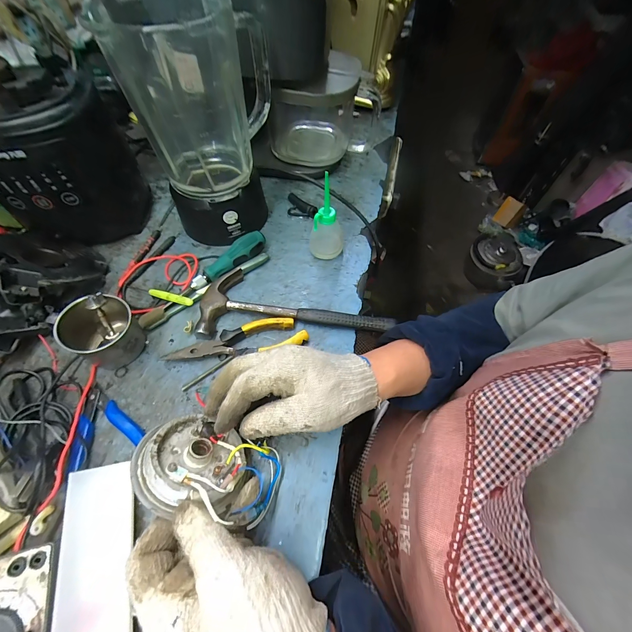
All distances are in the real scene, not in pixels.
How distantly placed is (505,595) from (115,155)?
0.600 m

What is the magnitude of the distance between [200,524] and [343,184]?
537 mm

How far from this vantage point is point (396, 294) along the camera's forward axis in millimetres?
1531

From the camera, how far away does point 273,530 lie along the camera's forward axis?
26.9 centimetres

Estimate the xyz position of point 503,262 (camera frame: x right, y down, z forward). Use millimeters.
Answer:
(863, -245, 1332)

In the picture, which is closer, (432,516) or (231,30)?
(432,516)

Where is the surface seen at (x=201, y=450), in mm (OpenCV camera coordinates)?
(-105, 124, 267)

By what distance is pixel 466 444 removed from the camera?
265 millimetres

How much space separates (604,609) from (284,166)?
1.970ft

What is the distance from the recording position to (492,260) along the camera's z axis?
134.9 centimetres

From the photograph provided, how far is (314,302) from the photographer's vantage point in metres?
0.400

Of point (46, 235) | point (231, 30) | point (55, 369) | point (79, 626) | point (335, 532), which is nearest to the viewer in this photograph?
point (79, 626)

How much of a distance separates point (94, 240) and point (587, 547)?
60.8 centimetres

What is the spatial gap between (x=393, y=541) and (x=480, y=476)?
132 mm

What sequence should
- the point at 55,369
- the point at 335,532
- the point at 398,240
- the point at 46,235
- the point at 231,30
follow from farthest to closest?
the point at 398,240 → the point at 335,532 → the point at 46,235 → the point at 55,369 → the point at 231,30

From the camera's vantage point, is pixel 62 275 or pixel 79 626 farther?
pixel 62 275

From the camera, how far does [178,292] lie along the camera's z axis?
404mm

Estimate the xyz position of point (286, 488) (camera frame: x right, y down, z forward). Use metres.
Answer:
(-0.029, 0.170, 0.286)

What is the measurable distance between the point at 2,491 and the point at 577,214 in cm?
216.9

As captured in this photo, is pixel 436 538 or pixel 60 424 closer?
pixel 436 538

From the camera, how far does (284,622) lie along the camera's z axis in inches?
7.18

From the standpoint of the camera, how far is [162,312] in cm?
37.3

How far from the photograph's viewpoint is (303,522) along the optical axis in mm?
271
